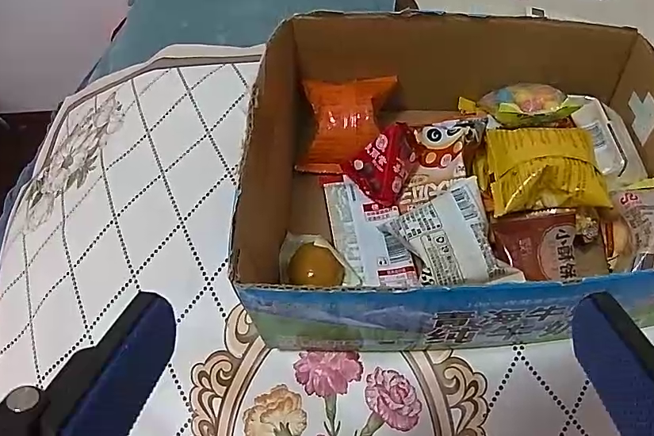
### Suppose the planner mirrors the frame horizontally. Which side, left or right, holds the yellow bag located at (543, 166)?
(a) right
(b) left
(b)

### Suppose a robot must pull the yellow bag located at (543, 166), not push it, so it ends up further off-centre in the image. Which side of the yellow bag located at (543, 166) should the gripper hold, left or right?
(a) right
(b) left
(a)

